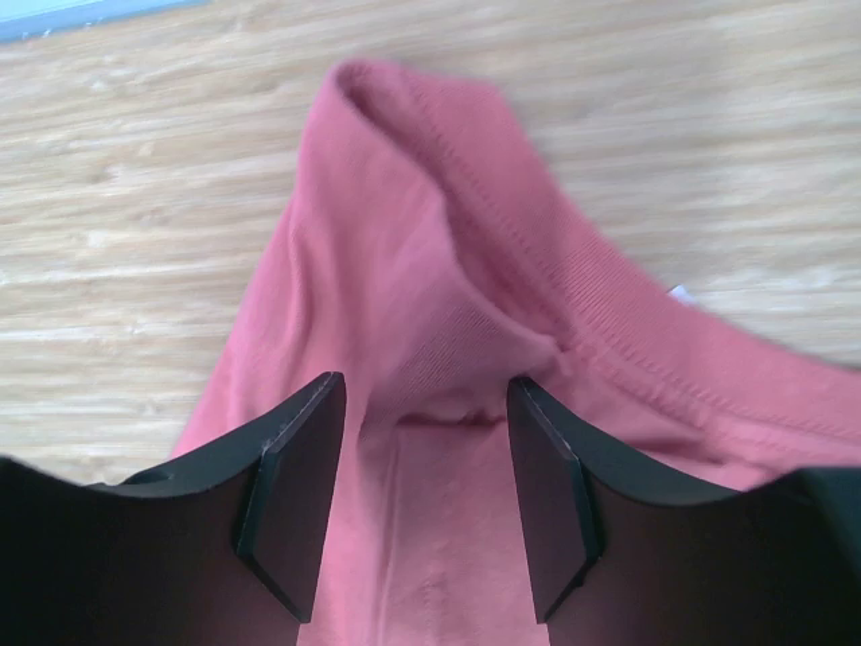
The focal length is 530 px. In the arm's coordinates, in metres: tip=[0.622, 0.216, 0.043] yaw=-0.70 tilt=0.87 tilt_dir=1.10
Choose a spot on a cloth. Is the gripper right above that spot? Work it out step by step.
Cloth: pixel (432, 269)
Spot straight below the gripper: (424, 385)
Offset right in the image ≈ 0.004 m
Offset up in the image ≈ 0.033 m
Image right, in the arm's axes = (cos(yaw), sin(yaw)) = (cos(-0.70), sin(-0.70)) = (0.765, -0.644)
Image up, in the arm's axes = (-sin(yaw), cos(yaw)) = (0.644, 0.765)
Move = offset right · image right + offset up · image up = 0.004 · (0.765, -0.644) + 0.033 · (0.644, 0.765) = (0.024, 0.023) m
New position = tip + move = (0.622, 0.216) + (0.024, 0.023) = (0.646, 0.239) m
Distance to move = √(0.024² + 0.023²) = 0.033 m
Lined up (within 0.02 m)? 0.033 ≥ 0.02, so no
